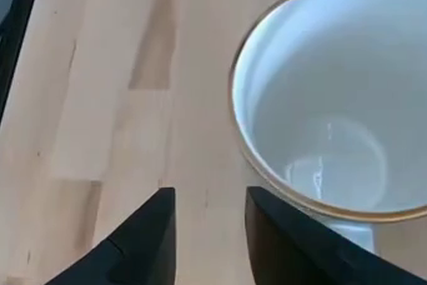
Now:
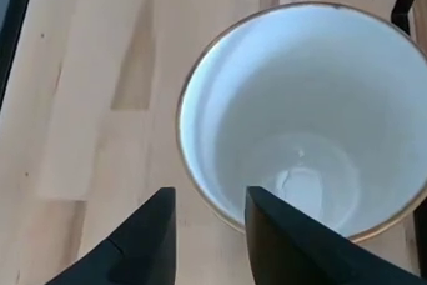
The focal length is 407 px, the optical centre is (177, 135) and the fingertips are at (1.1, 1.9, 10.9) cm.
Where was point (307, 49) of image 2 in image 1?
[359, 24]
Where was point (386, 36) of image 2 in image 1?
out of view
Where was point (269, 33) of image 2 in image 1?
[321, 6]
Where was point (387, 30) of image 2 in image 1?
out of view
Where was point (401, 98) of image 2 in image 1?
out of view
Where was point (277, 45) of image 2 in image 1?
[328, 19]
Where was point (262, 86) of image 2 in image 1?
[309, 62]
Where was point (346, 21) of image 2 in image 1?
out of view
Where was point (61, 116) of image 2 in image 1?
[76, 95]
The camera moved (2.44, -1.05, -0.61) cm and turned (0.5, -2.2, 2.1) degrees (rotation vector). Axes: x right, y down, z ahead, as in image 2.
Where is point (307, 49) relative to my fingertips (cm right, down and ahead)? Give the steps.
Match in image 1: (359, 24)
Lens distortion: small
With the camera's turn undone = (359, 24) rotated by (-0.5, 2.2, -2.1) degrees = (373, 19)
Disparity in x = 373 - 307 = 66 px
Pixels from centre = 373 - 177 = 196 px
Depth = (focal length * move right - pixels from centre * move ahead) / disparity = (407 * 2.44 - 196 * (-0.61)) / 66 = (993.08 - (-119.56)) / 66 = 1112.64 / 66 = 16.9 cm
Right of the camera = (x - centre x) * depth / focal length = (307 - 177) * 16.9 / 407 = 5.4 cm
Down from the camera = (y - centre y) * depth / focal length = (49 - 135) * 16.9 / 407 = -3.6 cm
Offset = (right, down, depth) - fingertips = (5.4, -3.6, 16.9) - (1.1, 1.9, 10.9) = (4.3, -5.5, 6.0) cm
If I closed now, would that point be between the fingertips? no
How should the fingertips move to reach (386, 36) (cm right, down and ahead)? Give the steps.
Match in image 1: out of view, so can't triangulate
Depth by eye ~ 14.7 cm
Right of the camera = (x - centre x) * depth / focal length = (386 - 177) * 14.7 / 407 = 7.5 cm
Down from the camera = (y - centre y) * depth / focal length = (36 - 135) * 14.7 / 407 = -3.6 cm
Offset = (right, down, depth) - fingertips = (7.5, -3.6, 14.7) - (1.1, 1.9, 10.9) = (6.4, -5.5, 3.8) cm
If I closed now, would that point be between the fingertips? no
